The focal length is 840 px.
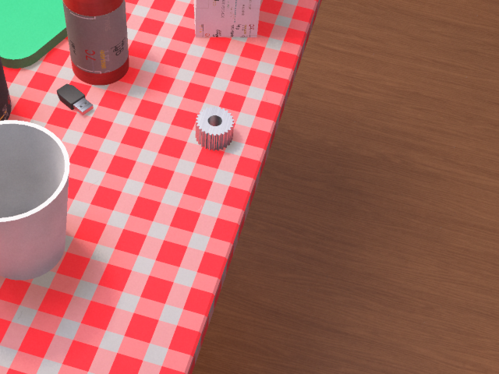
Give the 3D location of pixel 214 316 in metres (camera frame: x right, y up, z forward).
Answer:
(-0.055, -0.200, 1.293)

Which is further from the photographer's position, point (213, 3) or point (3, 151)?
point (213, 3)

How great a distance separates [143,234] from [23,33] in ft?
0.792

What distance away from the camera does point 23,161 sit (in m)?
0.606

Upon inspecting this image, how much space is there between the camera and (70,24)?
68.7 centimetres

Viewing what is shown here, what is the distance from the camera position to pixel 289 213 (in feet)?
4.652

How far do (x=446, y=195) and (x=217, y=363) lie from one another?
1.674 ft

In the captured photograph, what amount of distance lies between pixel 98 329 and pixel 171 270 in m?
0.071

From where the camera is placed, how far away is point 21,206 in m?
0.639

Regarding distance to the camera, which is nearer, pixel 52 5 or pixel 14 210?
pixel 14 210

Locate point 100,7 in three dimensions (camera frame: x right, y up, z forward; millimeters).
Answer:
(-118, 142, 665)

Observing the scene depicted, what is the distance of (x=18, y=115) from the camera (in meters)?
0.708

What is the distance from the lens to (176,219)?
656 millimetres

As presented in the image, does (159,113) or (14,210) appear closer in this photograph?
(14,210)

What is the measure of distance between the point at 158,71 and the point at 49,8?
126 mm

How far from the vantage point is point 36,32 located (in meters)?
0.761

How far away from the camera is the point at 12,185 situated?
0.621 metres
